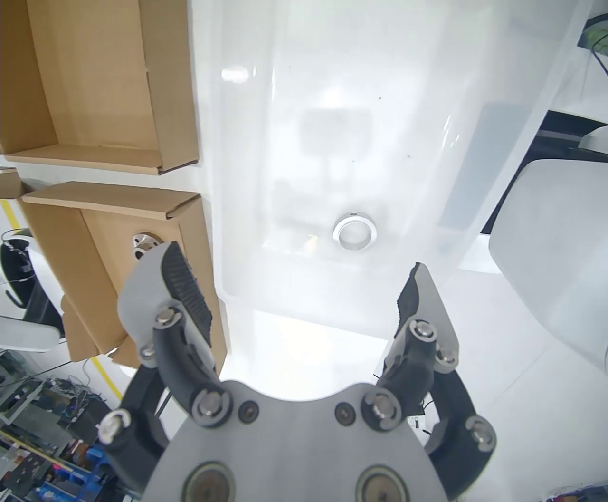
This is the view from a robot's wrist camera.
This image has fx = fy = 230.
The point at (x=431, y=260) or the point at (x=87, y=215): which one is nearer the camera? The point at (x=431, y=260).
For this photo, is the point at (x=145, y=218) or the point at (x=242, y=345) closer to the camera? The point at (x=145, y=218).
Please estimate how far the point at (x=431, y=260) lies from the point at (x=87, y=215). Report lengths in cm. 48.0 cm.
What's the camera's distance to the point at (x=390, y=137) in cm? 21.5 cm.
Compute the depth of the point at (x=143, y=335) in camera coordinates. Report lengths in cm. 8.0 cm.
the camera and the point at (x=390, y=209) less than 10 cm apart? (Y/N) N.
